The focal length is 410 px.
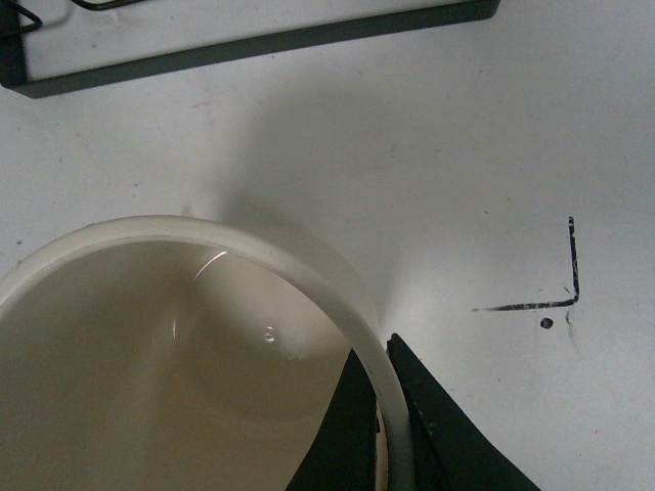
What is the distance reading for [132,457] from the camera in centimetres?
12.6

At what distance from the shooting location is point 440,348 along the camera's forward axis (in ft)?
0.587

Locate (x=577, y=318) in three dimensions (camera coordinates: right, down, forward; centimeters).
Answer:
(10.6, 2.9, 17.1)

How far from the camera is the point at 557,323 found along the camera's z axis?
172 mm

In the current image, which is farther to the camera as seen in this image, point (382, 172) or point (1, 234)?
point (1, 234)

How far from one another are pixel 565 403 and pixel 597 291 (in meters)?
0.050

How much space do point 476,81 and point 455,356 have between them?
0.395 feet

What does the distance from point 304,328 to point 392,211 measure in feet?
0.210

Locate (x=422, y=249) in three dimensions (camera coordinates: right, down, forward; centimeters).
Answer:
(4.1, -0.1, 18.0)

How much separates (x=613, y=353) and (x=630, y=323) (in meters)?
0.014

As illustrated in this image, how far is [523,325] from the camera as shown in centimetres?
17.4

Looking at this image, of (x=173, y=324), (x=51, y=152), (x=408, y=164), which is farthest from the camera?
(x=51, y=152)

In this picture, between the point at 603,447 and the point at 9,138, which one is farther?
the point at 9,138

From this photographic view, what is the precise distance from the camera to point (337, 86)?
0.184 meters

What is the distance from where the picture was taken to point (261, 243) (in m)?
0.072

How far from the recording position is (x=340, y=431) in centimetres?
6.7

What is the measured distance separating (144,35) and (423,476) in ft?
0.691

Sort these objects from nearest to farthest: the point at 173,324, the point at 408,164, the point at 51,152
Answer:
1. the point at 173,324
2. the point at 408,164
3. the point at 51,152

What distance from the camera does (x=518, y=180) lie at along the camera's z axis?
174 millimetres

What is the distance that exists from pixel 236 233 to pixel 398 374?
0.042 metres

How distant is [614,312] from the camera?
0.169 metres

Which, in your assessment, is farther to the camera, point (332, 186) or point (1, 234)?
point (1, 234)

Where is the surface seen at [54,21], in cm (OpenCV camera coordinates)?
(-13.0, -10.9, 19.2)
